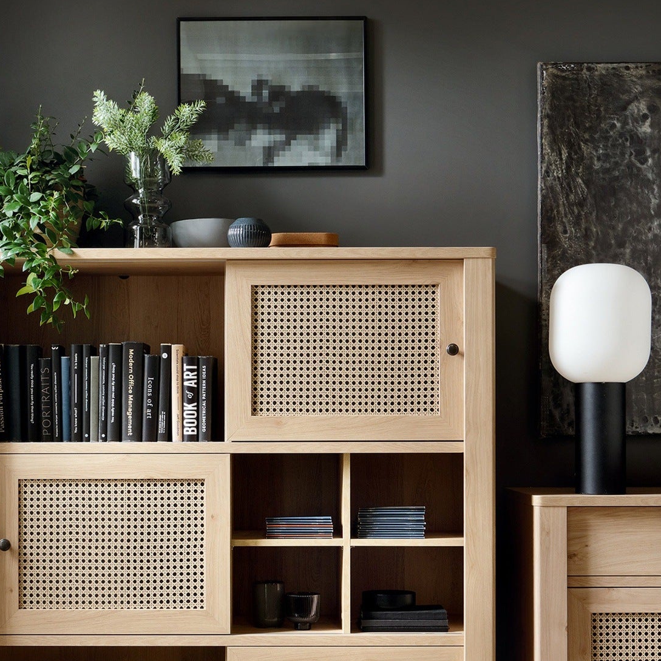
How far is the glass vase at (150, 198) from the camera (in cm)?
273.4
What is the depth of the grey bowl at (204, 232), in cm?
273.0
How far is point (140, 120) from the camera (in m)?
2.693
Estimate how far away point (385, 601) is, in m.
2.736
